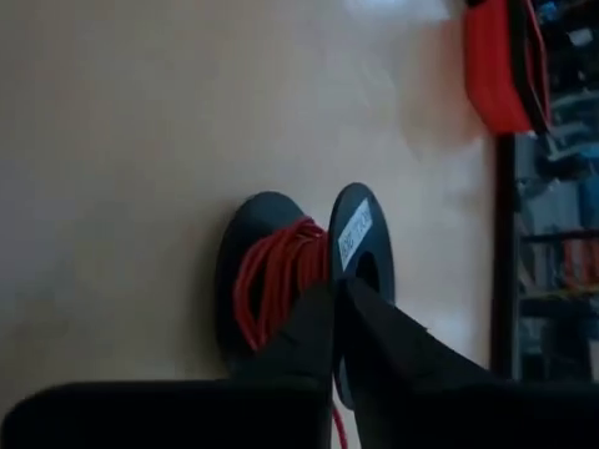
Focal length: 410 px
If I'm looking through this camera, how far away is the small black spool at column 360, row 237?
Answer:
124 mm.
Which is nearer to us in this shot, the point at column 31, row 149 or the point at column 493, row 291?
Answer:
The point at column 31, row 149.
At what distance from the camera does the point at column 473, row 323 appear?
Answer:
308 mm.
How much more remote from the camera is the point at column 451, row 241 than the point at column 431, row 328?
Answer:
40 mm.
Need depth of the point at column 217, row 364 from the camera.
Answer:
120 mm.
